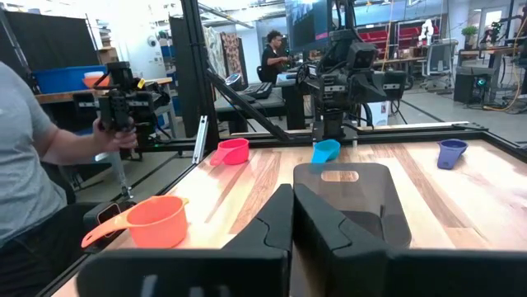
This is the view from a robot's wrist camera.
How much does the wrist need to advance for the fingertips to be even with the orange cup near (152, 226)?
It's 20.7 cm.
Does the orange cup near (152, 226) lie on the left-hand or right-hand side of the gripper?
Confirmed: left.
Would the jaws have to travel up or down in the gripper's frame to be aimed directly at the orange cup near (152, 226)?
Shift down.
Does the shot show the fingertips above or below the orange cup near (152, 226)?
In the shot, the fingertips are above the orange cup near (152, 226).
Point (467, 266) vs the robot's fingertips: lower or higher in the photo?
In the photo, point (467, 266) appears lower than the robot's fingertips.
